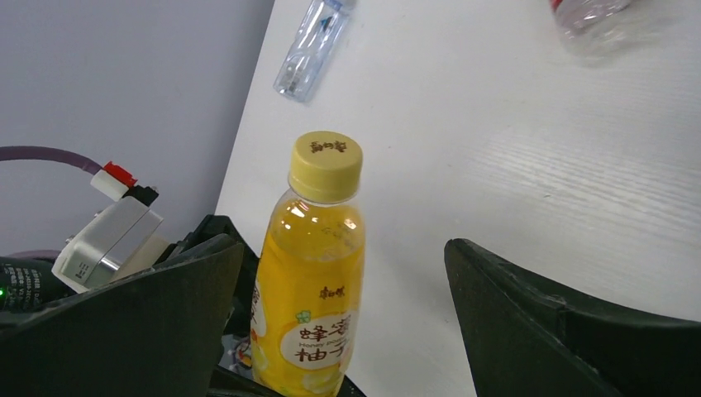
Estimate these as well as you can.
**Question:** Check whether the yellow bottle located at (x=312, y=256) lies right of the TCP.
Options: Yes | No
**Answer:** No

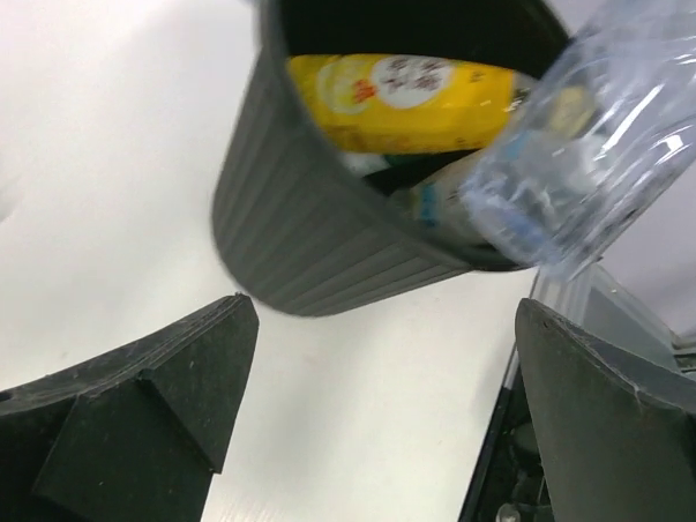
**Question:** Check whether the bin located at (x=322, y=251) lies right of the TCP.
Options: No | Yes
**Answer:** No

